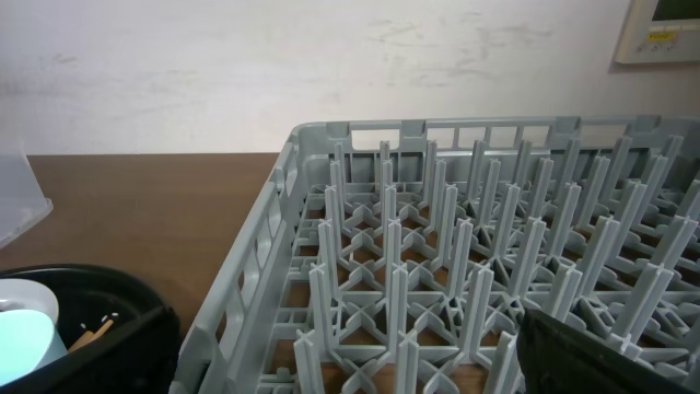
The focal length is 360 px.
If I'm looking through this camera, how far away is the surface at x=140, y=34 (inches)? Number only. 22.1
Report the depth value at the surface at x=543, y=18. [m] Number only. 0.507
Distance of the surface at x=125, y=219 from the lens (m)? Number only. 0.478
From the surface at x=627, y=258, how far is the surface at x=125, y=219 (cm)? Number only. 59.6
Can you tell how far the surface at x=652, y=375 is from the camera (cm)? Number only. 6.1
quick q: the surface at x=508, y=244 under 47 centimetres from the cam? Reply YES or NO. YES
